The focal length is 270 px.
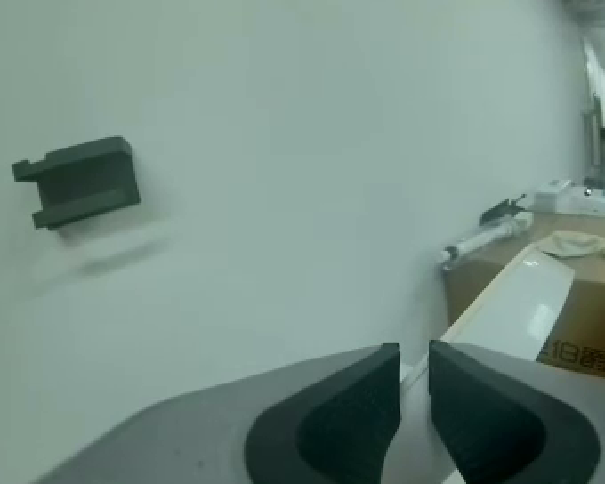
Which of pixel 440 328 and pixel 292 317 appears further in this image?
pixel 440 328

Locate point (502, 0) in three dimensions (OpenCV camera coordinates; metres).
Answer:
(0.890, -1.246, 0.776)

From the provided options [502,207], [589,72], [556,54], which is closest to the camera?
[502,207]

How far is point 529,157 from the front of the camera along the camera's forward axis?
1.044 metres

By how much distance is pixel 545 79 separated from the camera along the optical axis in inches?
42.23

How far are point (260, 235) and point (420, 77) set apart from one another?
2.083ft

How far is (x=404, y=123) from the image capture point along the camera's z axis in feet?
2.163

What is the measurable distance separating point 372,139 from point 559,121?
191.6cm

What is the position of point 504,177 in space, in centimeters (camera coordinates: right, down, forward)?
(88.0, -28.7, 93.9)

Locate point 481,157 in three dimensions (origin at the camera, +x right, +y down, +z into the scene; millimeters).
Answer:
(670, -328, 840)

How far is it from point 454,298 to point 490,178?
0.530 metres

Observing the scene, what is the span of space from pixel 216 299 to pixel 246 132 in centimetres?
32.0

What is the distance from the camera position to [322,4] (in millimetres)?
503

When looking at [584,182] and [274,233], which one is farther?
[584,182]

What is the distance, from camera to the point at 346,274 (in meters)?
0.660

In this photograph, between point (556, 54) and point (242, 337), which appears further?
point (556, 54)

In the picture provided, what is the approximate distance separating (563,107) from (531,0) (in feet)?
3.035

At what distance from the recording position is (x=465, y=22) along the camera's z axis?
690 millimetres

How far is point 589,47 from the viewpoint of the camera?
5.337ft

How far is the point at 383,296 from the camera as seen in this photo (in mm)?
724

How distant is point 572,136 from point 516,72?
1407 millimetres

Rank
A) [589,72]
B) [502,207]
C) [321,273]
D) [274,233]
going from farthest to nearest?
[589,72] > [502,207] > [321,273] > [274,233]

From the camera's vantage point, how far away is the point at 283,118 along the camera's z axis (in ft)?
1.757
